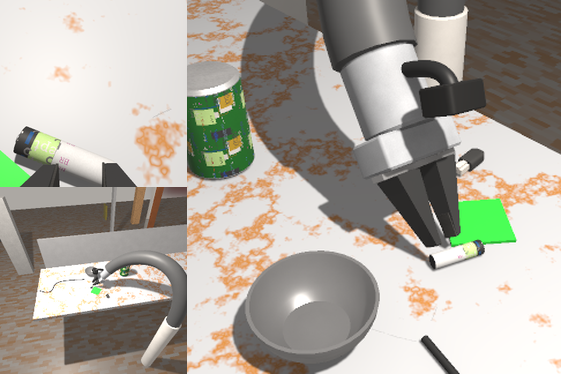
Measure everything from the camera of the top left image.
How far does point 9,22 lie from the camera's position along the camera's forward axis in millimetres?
164

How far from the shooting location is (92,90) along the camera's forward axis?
155 mm

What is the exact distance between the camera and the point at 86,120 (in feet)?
0.482

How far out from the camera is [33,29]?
16.5 cm

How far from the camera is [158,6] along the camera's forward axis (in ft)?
0.634

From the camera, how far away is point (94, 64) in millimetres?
163

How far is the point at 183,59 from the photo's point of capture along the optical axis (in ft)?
0.580
